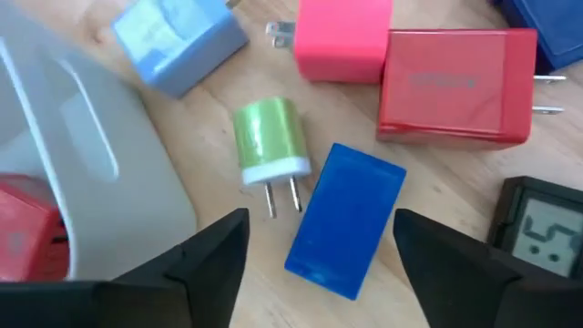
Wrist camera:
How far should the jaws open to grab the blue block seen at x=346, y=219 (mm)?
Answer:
32 mm
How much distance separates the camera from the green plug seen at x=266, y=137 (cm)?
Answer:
12.3 cm
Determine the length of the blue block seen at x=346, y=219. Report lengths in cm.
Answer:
5.7 cm
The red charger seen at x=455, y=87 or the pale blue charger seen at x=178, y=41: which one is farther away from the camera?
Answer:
the pale blue charger
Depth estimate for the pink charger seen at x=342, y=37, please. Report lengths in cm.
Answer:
11.9 cm
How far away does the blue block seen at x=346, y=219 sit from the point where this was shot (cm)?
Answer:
12.0 cm
